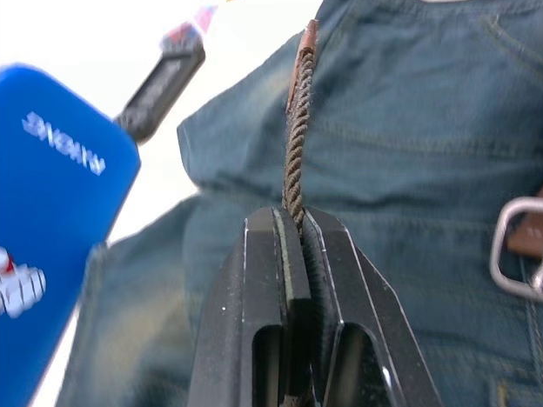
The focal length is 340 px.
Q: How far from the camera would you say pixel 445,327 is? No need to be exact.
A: 157 mm.
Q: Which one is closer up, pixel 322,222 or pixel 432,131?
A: Pixel 322,222.
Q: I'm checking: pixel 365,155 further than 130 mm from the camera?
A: Yes.
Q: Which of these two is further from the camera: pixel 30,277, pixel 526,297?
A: Pixel 30,277.
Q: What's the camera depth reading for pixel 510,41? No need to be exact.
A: 246 mm.
